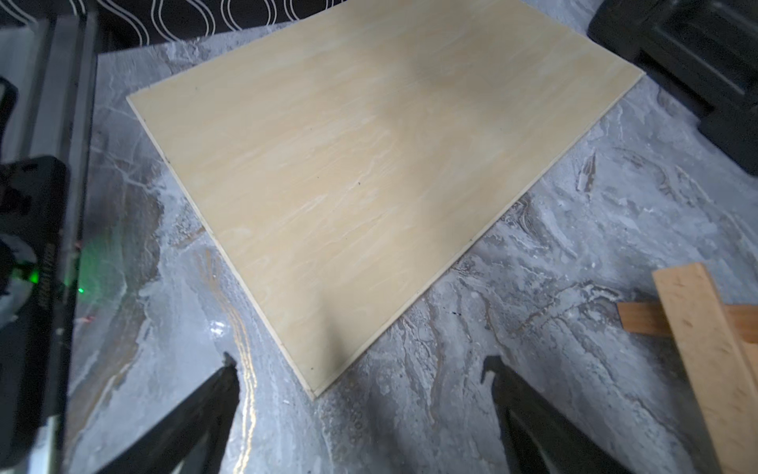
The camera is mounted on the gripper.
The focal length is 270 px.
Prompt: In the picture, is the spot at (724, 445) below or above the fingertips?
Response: below

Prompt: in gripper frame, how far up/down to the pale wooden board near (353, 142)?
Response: up 1.9 in

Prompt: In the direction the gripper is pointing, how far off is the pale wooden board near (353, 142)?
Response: 7.2 in

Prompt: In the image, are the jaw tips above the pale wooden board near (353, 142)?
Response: no

